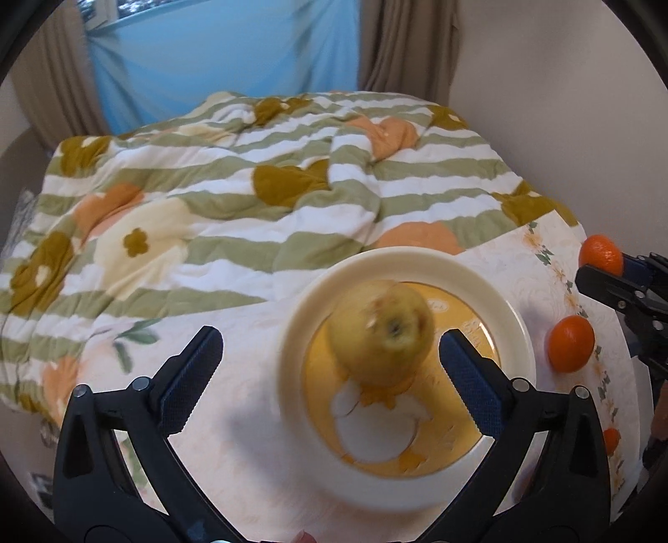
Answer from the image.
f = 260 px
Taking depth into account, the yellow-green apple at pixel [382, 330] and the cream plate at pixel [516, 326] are 12.9 cm apart.
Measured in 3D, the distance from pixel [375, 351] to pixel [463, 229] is 39.8 cm.
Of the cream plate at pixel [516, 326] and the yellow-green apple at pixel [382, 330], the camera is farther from the cream plate.
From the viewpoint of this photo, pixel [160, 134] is 59.6 cm away.
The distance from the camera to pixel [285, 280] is 39.4 cm.
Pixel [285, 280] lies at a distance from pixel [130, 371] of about 26.5 cm.
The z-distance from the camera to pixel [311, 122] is 74.0 cm.
